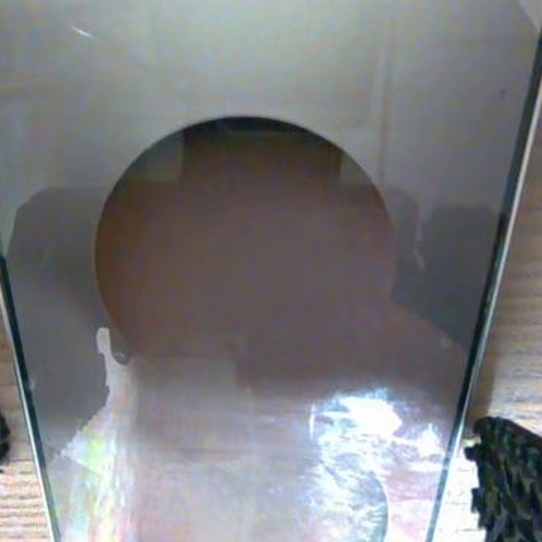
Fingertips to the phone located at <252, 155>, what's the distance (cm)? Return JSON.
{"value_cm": 5.5}
